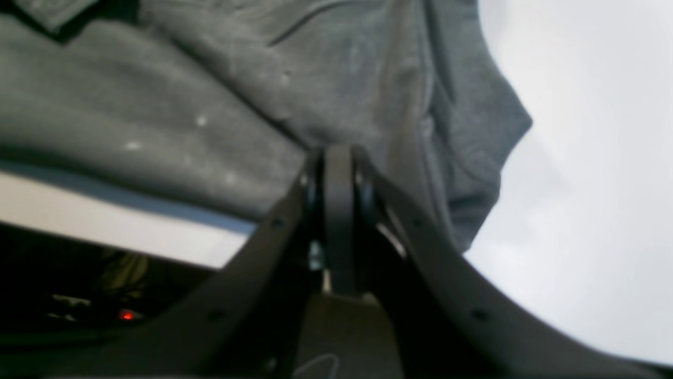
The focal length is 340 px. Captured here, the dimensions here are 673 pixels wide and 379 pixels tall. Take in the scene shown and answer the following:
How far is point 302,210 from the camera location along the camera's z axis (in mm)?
89

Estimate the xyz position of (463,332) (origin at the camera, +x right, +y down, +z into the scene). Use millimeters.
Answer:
(20, 23, 54)

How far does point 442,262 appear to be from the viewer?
2.74 inches

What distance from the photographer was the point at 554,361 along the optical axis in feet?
0.156

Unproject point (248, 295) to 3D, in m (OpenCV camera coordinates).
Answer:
(-0.016, 0.019, 0.062)

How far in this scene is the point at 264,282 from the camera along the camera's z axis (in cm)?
6.5

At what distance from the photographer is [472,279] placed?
0.066 meters

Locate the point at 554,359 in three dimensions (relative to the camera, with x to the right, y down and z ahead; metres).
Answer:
(0.031, 0.024, 0.048)

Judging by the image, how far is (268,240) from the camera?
78 mm

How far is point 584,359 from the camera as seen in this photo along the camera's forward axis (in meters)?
0.048

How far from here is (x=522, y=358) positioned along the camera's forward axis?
0.048 meters

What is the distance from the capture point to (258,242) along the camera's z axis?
0.253 feet
